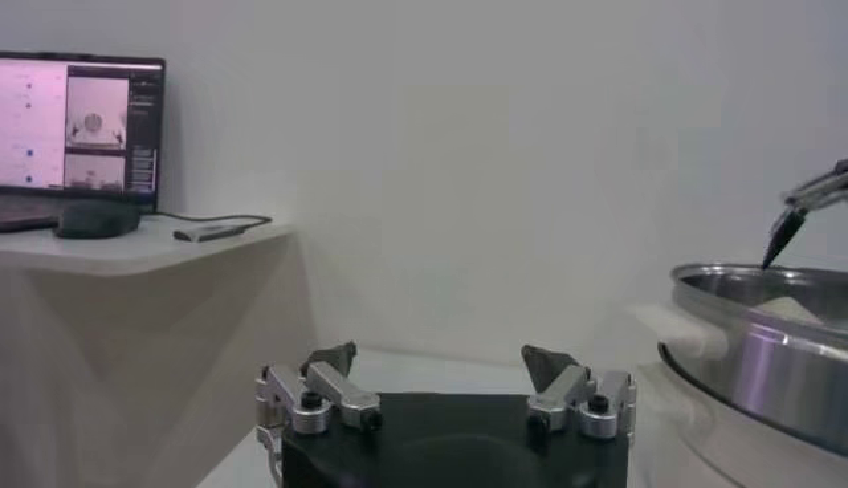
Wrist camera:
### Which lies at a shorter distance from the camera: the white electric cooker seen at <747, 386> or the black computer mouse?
white electric cooker

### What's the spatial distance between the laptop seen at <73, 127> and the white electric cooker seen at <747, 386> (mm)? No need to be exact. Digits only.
947

